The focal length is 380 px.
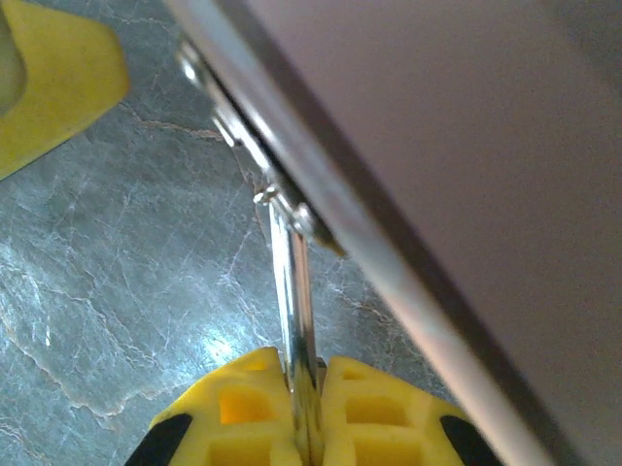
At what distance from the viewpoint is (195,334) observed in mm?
139

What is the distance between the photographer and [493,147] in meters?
0.044

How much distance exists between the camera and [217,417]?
6.3cm

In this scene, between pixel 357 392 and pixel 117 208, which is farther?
pixel 117 208

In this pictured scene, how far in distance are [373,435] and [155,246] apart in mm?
112

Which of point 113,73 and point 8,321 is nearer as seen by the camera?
point 113,73

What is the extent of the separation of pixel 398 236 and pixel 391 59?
0.070 ft

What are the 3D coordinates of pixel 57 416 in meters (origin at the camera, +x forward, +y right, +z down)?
(0.155, -0.106, 0.077)

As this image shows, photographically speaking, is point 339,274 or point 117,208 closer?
point 339,274

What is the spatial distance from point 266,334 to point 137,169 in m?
0.080

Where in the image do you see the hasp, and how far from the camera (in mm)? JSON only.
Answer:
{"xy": [281, 200], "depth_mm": 59}

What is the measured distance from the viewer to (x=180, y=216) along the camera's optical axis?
0.462 ft

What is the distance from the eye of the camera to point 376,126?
4.6 centimetres

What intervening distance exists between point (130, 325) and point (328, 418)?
111 mm

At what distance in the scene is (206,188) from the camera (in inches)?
5.44

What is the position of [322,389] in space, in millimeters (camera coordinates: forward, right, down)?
(72, 1, 31)

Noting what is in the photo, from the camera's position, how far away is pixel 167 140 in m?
0.142

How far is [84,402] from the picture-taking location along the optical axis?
0.152 meters
